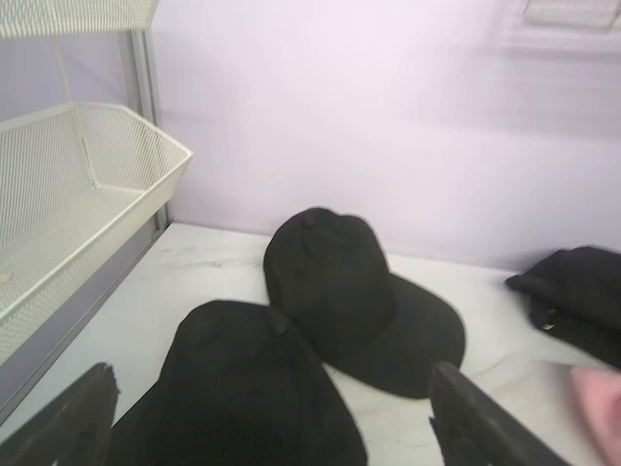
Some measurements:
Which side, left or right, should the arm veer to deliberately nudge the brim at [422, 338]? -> right
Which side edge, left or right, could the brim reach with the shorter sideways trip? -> right
